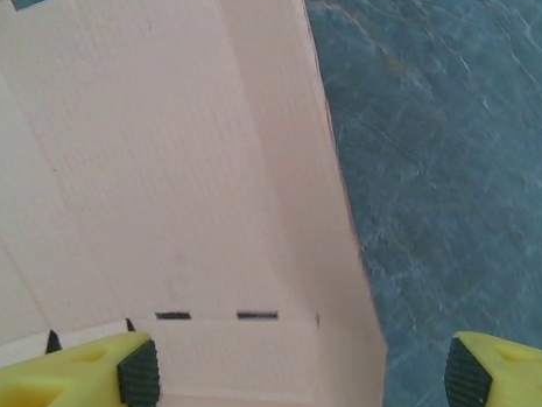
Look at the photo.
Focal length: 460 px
1. For this photo, is the pink panel at column 134, row 165 or the spot at pixel column 487, row 209 closer to the camera?
the pink panel at column 134, row 165
2. Farther one, the spot at pixel column 79, row 68 or the spot at pixel column 483, row 99?
the spot at pixel column 483, row 99
3. Which lies at a shorter distance from the camera: the spot at pixel column 204, row 337 or the spot at pixel column 286, row 120?
the spot at pixel column 286, row 120
4. Measure how far the pink panel at column 134, row 165 and the spot at pixel column 289, row 337 are from each other.
~3.8 inches
5. Based on this photo, what's the distance between the spot at pixel column 174, row 173 and the spot at pixel column 483, row 99?
~8.5 inches
6. dist the spot at pixel column 204, row 337 to the spot at pixel column 286, row 120?
~4.9 inches
